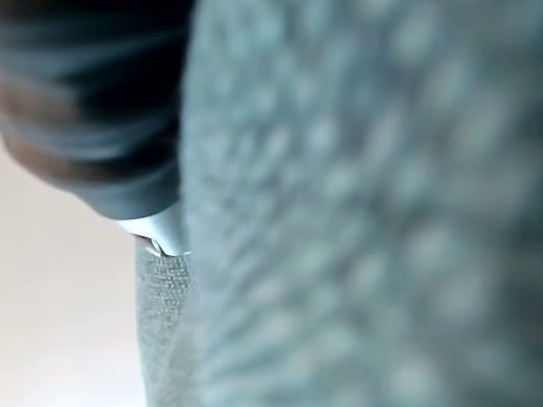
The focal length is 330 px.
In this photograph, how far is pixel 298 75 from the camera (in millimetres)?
79

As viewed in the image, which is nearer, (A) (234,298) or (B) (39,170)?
(A) (234,298)

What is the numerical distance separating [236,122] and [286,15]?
0.032 meters

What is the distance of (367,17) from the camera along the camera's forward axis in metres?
0.071

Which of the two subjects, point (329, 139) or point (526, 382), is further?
point (329, 139)

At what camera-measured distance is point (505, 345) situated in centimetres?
4.6

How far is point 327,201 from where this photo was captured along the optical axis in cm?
7.7

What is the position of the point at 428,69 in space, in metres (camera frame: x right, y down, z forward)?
(0.029, -0.025, 0.067)

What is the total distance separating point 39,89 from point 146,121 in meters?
0.020

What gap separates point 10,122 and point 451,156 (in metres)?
0.089

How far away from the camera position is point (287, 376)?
7.3 cm

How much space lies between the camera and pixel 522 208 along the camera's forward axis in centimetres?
6.0

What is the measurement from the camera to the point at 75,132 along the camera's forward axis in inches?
2.59

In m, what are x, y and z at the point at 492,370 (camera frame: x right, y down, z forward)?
(0.025, 0.019, 0.041)

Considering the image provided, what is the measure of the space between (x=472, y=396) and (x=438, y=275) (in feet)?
0.081

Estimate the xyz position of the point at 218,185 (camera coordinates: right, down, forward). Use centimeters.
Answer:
(-1.0, -0.3, 5.9)

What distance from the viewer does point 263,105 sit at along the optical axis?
0.282 feet

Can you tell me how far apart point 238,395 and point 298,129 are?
2.53 inches

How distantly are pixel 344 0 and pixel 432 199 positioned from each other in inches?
1.75

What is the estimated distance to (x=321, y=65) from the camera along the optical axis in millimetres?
77

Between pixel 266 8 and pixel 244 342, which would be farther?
pixel 266 8
